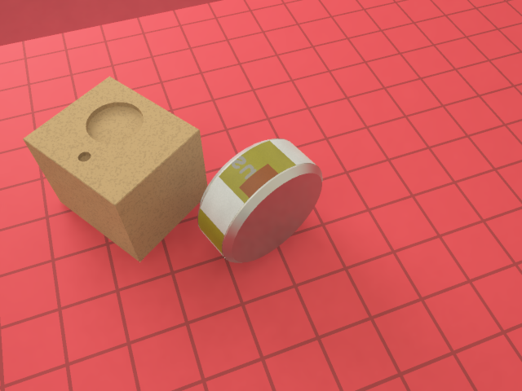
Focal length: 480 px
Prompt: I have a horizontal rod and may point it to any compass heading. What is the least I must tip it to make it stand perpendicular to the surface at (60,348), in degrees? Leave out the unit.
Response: 90

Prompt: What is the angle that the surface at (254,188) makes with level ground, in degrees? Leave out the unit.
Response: 21

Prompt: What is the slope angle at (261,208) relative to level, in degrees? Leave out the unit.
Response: 89

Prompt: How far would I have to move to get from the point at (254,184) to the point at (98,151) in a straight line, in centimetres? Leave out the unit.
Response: 10

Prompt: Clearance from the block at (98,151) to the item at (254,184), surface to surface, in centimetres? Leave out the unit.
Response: 3

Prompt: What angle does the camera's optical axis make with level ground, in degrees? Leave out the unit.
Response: 55

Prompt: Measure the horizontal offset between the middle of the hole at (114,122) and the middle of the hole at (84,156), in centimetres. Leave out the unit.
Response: 3

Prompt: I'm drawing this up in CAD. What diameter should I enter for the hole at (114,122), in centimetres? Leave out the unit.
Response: 4

